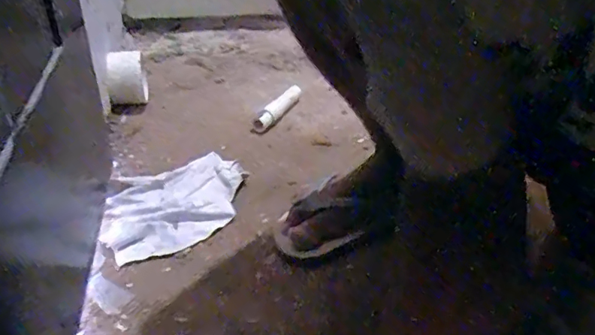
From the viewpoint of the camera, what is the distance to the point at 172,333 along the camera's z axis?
0.539 meters

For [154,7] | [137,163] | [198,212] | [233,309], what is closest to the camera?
[233,309]

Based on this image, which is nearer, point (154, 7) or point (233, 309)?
point (233, 309)

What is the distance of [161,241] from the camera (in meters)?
0.642

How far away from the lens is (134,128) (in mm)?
856

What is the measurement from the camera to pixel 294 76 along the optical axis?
104.1 cm

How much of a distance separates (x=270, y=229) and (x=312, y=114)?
314 millimetres

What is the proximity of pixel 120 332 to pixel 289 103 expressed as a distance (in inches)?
19.78

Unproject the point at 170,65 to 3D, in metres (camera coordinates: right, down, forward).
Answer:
(-0.249, -0.201, 1.013)

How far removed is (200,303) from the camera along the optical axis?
56.9 centimetres

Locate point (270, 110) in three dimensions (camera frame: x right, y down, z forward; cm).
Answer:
(-4.5, -9.8, 87.4)

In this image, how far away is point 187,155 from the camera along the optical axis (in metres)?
0.838

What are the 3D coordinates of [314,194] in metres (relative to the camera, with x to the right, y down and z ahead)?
(0.022, 0.035, 0.658)

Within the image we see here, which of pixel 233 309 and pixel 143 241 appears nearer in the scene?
pixel 233 309

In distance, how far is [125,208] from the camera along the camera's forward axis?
679 millimetres

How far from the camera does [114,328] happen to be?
539 millimetres

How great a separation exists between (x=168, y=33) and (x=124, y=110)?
0.371 m

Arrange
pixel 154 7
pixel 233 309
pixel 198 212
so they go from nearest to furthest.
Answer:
pixel 233 309
pixel 198 212
pixel 154 7

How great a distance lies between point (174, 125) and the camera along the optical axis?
0.898 meters

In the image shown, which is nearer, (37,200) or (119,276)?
(119,276)

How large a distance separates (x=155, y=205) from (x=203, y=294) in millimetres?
165

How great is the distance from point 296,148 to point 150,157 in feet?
0.767
